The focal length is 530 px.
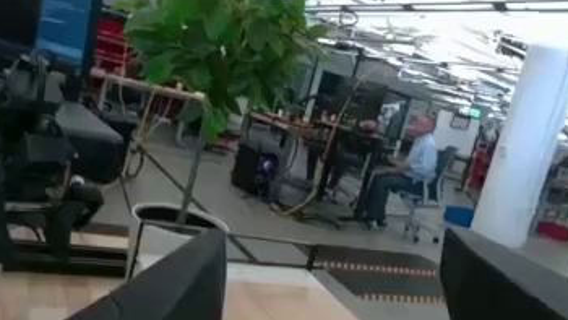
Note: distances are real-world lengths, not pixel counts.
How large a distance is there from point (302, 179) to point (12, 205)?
17.056 feet

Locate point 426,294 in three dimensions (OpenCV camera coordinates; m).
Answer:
(1.096, 1.038, 4.041)

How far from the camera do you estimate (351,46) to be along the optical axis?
5.526 meters

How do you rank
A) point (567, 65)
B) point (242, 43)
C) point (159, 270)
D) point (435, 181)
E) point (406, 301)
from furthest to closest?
point (435, 181) > point (567, 65) > point (406, 301) > point (242, 43) > point (159, 270)

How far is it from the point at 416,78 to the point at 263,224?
2.350m

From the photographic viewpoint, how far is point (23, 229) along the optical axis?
820 millimetres

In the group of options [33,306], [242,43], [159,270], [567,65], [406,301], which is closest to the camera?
[159,270]

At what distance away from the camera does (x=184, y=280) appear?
0.259 feet

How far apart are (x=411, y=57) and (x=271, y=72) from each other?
524.6 cm

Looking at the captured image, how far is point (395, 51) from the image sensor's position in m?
5.559

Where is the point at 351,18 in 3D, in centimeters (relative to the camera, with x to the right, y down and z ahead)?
(70.3, -147.1, 547.3)

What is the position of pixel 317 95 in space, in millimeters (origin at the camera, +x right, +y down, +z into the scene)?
(353, -686, 5556)

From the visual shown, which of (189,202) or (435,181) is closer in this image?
(189,202)

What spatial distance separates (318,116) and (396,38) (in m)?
1.156

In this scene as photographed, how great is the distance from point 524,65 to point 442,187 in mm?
1524

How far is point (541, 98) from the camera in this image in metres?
5.209

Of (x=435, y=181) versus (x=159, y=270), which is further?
(x=435, y=181)

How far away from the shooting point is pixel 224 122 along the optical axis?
61.6cm

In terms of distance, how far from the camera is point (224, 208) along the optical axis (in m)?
4.841

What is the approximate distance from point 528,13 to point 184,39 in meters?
5.325

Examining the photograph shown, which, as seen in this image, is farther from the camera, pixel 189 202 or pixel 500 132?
pixel 500 132

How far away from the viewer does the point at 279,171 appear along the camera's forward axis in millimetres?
5829

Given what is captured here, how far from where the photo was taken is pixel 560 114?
5.217 m
